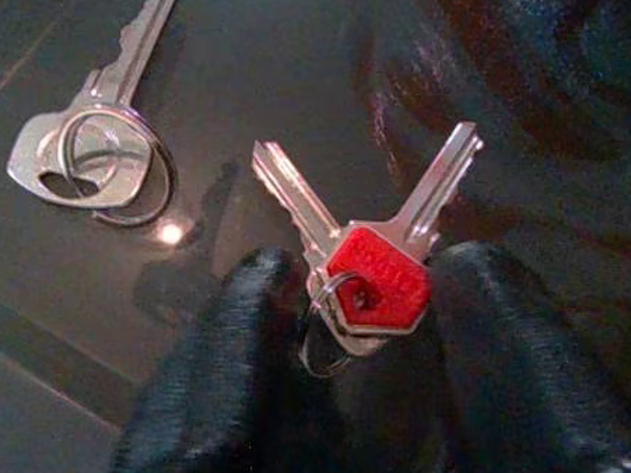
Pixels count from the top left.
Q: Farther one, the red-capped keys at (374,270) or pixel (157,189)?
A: pixel (157,189)
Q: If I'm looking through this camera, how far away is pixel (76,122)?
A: roughly 108 millimetres
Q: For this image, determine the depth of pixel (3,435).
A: roughly 107 millimetres
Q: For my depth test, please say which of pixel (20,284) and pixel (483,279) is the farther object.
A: pixel (20,284)
